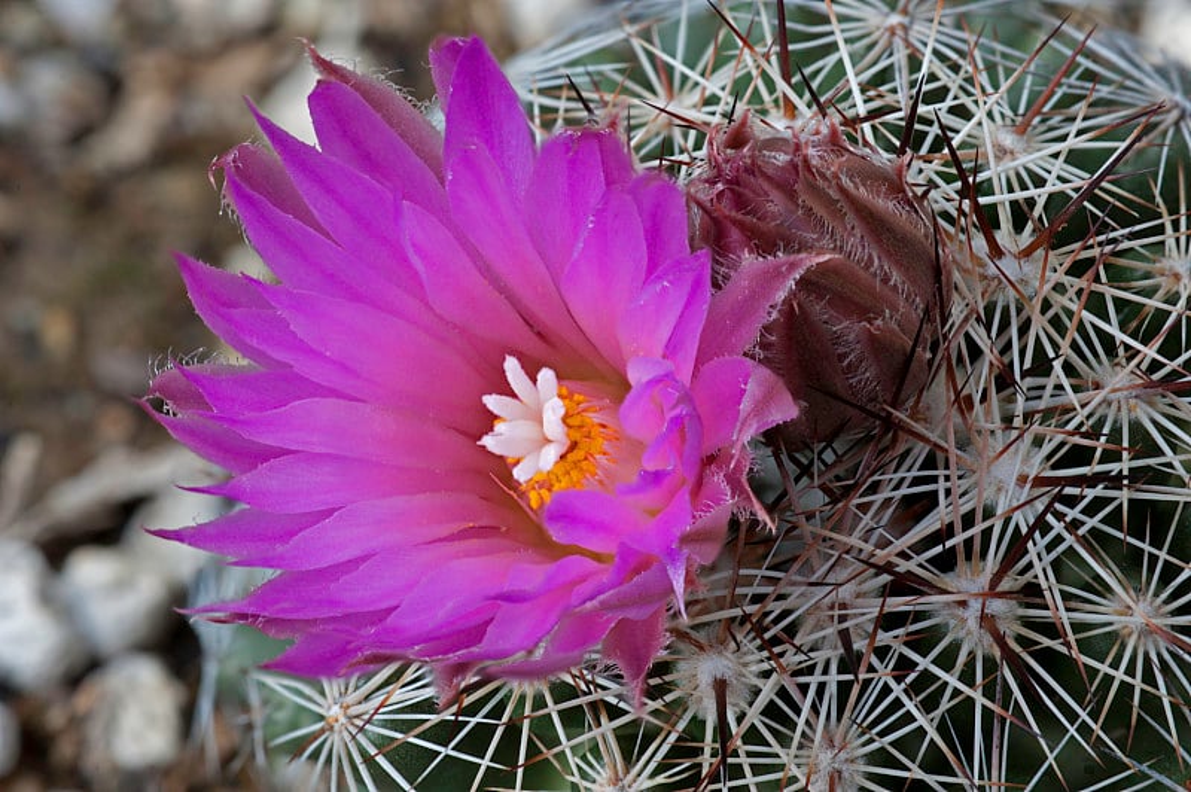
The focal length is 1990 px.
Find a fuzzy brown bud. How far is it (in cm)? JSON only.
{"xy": [838, 274], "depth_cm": 14.4}
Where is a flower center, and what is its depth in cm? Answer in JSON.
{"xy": [545, 433], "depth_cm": 15.5}
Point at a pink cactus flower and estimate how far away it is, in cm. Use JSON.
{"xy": [463, 387], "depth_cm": 15.8}
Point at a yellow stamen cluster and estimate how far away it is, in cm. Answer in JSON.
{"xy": [575, 453], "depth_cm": 15.9}
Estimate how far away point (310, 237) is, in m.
0.15
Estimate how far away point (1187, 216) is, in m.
0.17
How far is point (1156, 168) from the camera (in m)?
0.18
